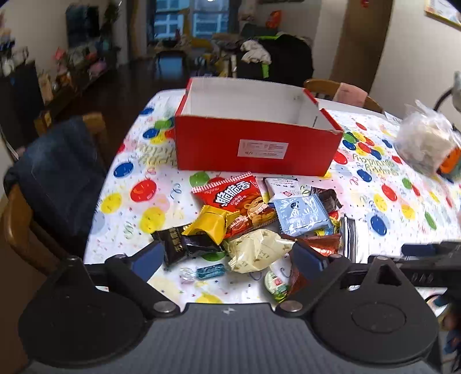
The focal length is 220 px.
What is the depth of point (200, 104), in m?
0.491
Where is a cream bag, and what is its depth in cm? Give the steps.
Location: (256, 250)
Endpoints: (252, 231), (266, 267)
Apparent size = √((266 − 252)² + (267 − 231)²) = 39 px
Actual size ≈ 4.5 cm
Distance = focal length × actual size / apparent size = 220 × 4.5 / 39 = 25.4 cm
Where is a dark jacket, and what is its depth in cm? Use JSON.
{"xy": [58, 173], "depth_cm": 38.6}
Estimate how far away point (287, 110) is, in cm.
50.7
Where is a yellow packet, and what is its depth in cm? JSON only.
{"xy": [212, 223], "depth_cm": 25.2}
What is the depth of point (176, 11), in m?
3.330
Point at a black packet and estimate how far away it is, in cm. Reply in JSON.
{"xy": [179, 244], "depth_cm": 25.1}
